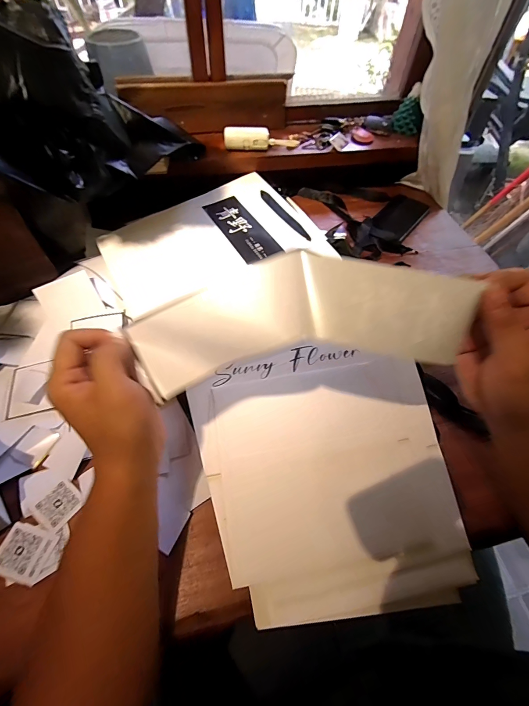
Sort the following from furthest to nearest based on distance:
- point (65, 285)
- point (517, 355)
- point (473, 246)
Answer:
1. point (473, 246)
2. point (65, 285)
3. point (517, 355)

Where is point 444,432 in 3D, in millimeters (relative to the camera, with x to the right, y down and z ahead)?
(241, 106, 432)

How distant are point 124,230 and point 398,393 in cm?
51.6

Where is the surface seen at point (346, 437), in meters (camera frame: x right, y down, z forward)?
(0.090, 0.093, 0.356)

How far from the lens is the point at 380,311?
25.7 cm

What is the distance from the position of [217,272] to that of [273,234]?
12.7cm

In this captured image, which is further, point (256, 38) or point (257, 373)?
point (256, 38)

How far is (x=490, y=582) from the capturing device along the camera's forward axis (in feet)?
1.639

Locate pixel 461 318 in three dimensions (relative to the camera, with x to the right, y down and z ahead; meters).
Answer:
(0.155, -0.027, 0.253)

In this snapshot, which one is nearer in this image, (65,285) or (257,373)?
(257,373)

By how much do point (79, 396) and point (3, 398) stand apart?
0.272 meters

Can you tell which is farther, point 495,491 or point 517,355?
point 495,491

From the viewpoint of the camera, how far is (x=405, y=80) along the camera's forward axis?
716mm

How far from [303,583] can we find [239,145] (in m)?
0.719

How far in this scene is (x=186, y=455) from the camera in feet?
1.269

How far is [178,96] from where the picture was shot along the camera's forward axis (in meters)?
0.625

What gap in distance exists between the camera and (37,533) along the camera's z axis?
341mm

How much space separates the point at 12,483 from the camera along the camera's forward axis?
1.202 feet

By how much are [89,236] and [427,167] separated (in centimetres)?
70.8

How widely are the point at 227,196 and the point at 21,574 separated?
63.5 centimetres

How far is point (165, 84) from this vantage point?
0.617m

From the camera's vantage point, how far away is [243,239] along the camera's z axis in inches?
22.04

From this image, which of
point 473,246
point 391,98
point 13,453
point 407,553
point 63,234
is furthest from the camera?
point 391,98
